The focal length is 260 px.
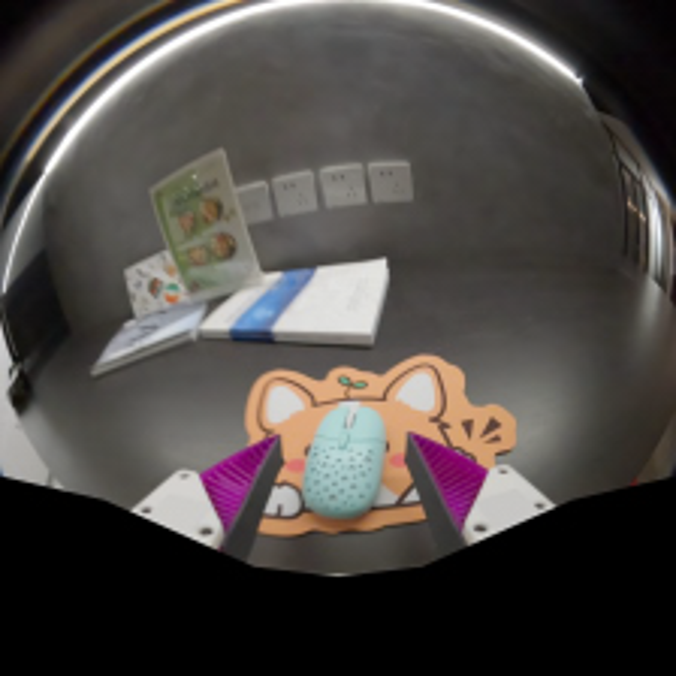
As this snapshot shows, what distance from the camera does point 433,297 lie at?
1.413 feet

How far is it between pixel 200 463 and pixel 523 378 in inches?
14.34

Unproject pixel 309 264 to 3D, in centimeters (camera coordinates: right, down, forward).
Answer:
(-6.8, -17.0, 59.5)

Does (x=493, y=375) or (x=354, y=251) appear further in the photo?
(x=354, y=251)

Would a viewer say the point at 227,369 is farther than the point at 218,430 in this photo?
Yes

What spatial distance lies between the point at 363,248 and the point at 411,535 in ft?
1.804

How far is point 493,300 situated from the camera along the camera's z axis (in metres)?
0.395

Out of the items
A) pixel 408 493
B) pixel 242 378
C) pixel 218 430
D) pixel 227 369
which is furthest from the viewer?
pixel 227 369

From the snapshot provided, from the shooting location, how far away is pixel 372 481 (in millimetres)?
163

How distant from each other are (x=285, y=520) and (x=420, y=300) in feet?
1.242

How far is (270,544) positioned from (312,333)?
0.868 ft

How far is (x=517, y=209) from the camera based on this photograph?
48.7 centimetres

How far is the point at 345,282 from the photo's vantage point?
0.460m

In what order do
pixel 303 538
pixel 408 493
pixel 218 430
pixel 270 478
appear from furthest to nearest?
1. pixel 218 430
2. pixel 408 493
3. pixel 303 538
4. pixel 270 478

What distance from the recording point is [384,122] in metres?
0.407

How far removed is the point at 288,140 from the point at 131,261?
562 millimetres

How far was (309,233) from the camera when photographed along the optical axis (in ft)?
1.824

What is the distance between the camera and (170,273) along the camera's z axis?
22.55 inches

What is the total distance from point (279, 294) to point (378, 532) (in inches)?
16.15

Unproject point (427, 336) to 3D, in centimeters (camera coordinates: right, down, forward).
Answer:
(11.9, -0.1, 34.2)

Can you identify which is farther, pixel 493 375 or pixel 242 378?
pixel 242 378

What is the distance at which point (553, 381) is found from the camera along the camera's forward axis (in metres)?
0.229

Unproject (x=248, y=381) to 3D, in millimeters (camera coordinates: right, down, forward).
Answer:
(-113, 56, 319)
